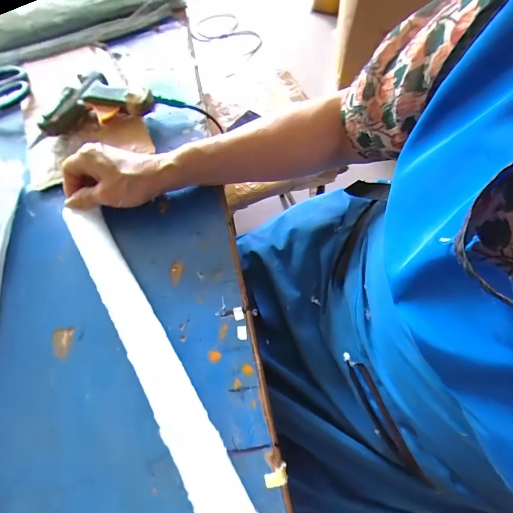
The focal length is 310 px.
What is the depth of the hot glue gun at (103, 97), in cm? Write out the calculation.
Edges: (37, 125), (154, 97)
True size ≈ 15.9 cm
Size in pixels = √((154 − 37)² + (125 − 97)²) = 120 px
Distance from the camera = focal length × true size / size in pixels = 310 × 15.9 / 120 = 41.1 cm
